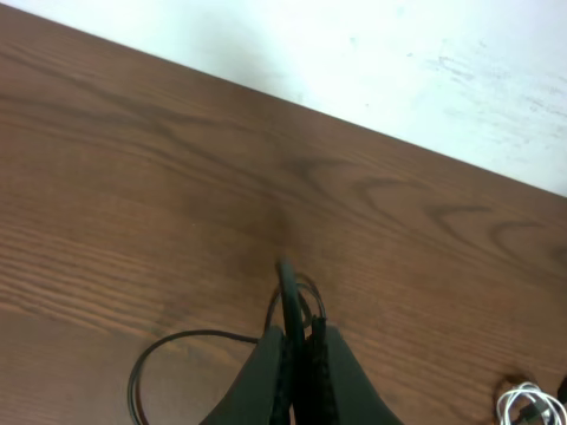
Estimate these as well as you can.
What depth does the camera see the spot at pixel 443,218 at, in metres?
Looking through the camera, the spot at pixel 443,218 is about 0.519 metres away.
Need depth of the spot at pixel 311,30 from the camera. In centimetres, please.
From the lens, the spot at pixel 311,30 is about 43.6 centimetres away.
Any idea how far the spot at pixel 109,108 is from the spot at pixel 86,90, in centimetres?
Between the spot at pixel 109,108 and the spot at pixel 86,90, the distance is 3.8 centimetres.
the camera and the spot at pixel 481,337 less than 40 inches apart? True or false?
true
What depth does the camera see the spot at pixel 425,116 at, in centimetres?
The estimated depth of the spot at pixel 425,116 from the camera is 50.7 centimetres.
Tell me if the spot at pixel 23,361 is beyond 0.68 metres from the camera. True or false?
false
